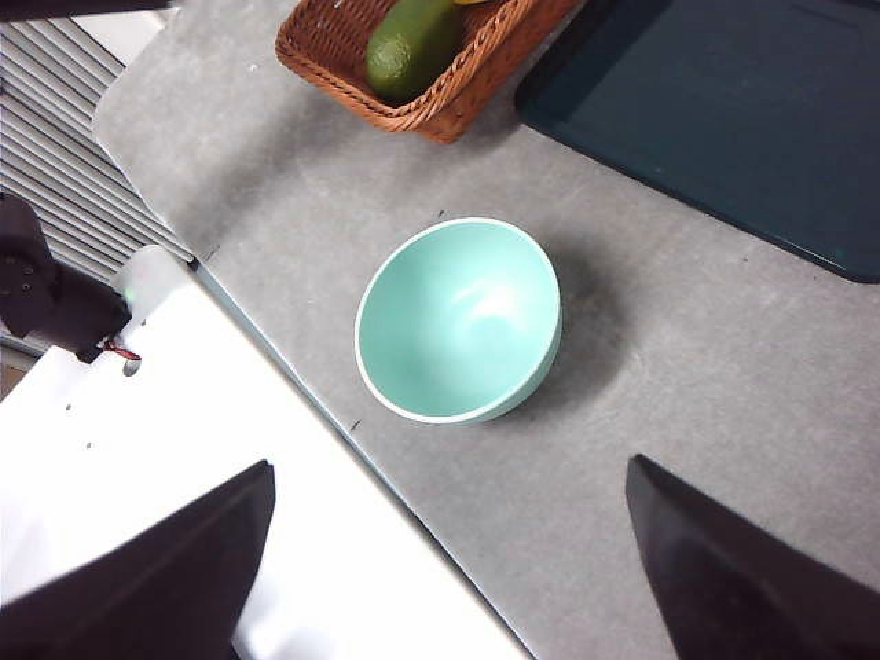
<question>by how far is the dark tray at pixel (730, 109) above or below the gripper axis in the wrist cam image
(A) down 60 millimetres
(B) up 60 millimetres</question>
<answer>(B)</answer>
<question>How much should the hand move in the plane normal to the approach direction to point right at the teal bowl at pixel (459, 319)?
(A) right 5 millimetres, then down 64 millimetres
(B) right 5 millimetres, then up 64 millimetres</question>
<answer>(A)</answer>
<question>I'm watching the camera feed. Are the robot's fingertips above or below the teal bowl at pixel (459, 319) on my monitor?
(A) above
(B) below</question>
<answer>(B)</answer>
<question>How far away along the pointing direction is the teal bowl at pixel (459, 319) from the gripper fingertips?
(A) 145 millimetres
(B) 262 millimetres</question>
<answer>(B)</answer>
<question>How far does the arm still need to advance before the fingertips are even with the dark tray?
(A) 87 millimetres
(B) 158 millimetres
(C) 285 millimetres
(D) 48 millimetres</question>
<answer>(C)</answer>
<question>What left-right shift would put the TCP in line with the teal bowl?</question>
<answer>Right 5 millimetres.</answer>
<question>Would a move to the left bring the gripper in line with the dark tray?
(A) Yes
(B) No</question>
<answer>(B)</answer>
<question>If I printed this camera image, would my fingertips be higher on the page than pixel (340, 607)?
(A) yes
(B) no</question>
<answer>(A)</answer>
